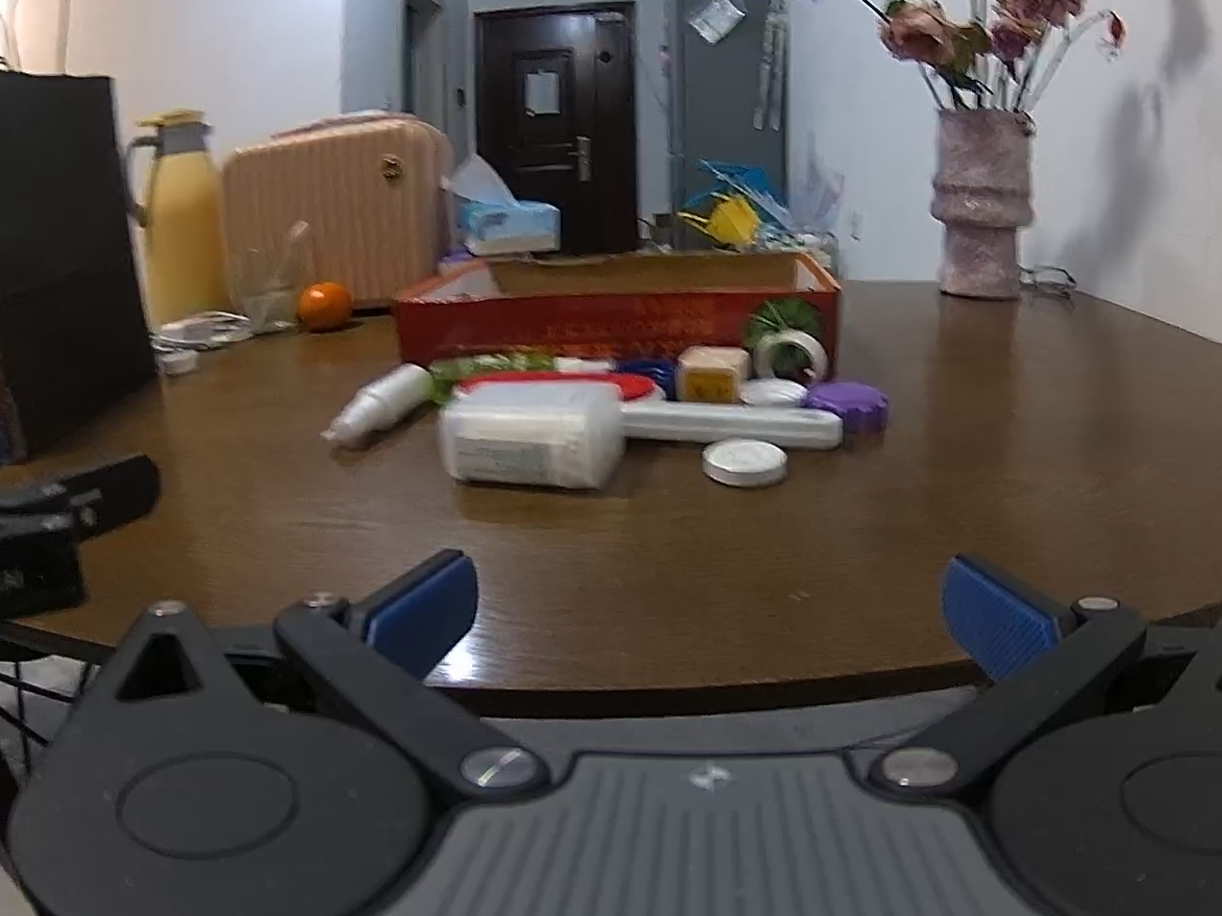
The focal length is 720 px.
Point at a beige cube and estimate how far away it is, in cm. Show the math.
Location: (711, 374)
Endpoints: (676, 372), (746, 376)
Apparent size = √((746 − 676)² + (376 − 372)²) = 70 px
Physical size ≈ 4.5 cm
Depth = focal length × physical size ÷ apparent size = 720 × 4.5 ÷ 70 = 46.3 cm
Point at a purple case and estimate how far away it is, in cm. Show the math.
Location: (848, 409)
Endpoints: (807, 390), (888, 422)
Apparent size = √((888 − 807)² + (422 − 390)²) = 87 px
Physical size ≈ 5.5 cm
Depth = focal length × physical size ÷ apparent size = 720 × 5.5 ÷ 87 = 45.5 cm
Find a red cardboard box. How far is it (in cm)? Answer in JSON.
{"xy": [615, 316], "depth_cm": 50.4}
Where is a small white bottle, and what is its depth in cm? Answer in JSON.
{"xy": [380, 412], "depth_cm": 42.9}
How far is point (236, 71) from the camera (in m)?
2.468
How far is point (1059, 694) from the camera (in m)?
0.065
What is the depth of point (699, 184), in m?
3.273
